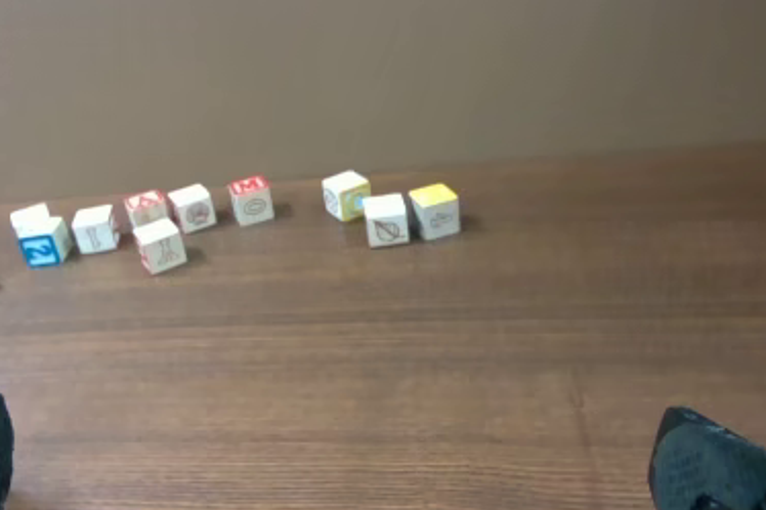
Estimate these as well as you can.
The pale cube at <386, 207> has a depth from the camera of 50 cm.
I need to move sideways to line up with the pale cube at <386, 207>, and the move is 4 cm right.
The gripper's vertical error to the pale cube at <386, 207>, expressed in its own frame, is 15 cm down.
